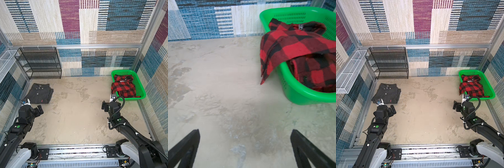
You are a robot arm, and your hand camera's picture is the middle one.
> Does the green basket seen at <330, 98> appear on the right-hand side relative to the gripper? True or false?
True.
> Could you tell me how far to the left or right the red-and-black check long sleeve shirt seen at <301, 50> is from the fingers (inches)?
4.2 inches right.
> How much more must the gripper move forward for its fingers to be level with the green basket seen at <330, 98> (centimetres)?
5.7 centimetres.
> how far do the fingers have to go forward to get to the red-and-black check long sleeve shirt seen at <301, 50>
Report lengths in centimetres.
12.1 centimetres.
